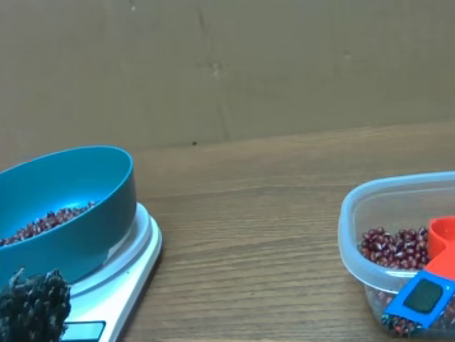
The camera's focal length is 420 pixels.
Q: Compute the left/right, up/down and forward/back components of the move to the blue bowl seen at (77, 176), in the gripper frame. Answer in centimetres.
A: left 21.2cm, down 14.3cm, forward 31.4cm
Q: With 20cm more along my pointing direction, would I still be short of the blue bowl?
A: yes
